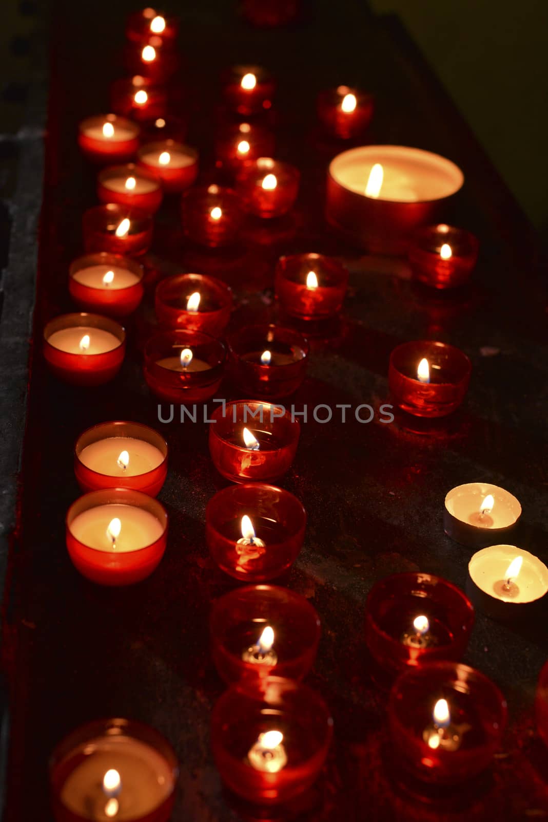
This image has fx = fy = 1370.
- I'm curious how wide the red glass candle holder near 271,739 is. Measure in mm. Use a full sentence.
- The true width of the red glass candle holder near 271,739 is 51 millimetres.
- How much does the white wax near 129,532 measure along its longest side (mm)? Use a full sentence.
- In real life, the white wax near 129,532 is about 44 millimetres long.
